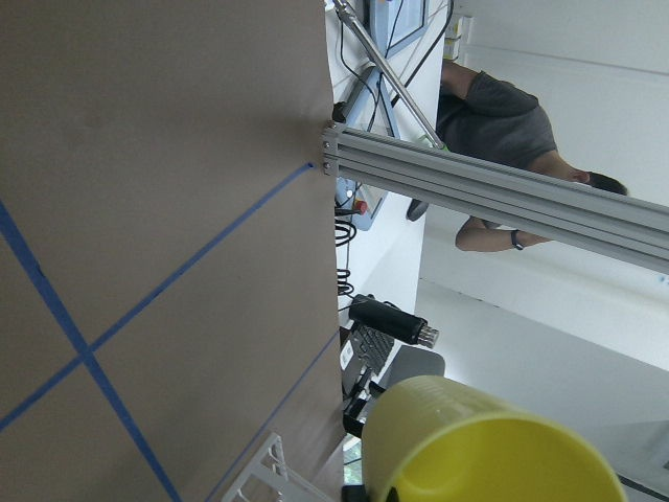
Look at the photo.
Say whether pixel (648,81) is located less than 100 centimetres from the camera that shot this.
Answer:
No
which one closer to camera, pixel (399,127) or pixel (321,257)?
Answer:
Pixel (321,257)
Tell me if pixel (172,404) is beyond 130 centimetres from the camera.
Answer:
No
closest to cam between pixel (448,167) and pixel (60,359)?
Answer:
Pixel (60,359)
